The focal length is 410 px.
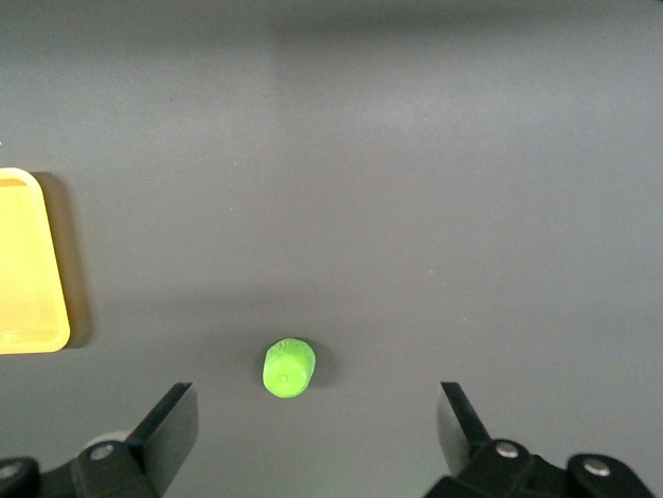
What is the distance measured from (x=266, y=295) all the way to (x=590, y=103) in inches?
19.97

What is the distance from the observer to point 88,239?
0.59m

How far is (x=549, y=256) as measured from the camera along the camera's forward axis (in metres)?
0.57

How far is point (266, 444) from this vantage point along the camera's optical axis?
2.118 ft

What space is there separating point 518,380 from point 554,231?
0.748 ft

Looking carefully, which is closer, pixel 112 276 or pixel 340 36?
pixel 340 36

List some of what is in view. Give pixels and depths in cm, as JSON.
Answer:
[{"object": "apple", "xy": [289, 368], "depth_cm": 54.6}]

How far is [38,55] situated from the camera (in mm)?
548

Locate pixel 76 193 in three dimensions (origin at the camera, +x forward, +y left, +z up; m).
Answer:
(0.581, 0.361, 0.079)

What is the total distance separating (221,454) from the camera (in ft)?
2.14

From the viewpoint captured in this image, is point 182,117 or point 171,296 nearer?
point 182,117

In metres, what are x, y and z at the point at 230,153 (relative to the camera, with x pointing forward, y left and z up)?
(0.560, 0.138, 0.130)

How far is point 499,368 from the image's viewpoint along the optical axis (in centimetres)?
60.3

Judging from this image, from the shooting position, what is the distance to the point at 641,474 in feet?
2.05

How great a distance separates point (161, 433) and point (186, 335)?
1.734 ft

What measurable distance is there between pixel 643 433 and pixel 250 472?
0.61 m

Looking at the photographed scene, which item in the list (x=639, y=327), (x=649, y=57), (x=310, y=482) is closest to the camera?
(x=649, y=57)

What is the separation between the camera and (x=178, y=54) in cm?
53.9
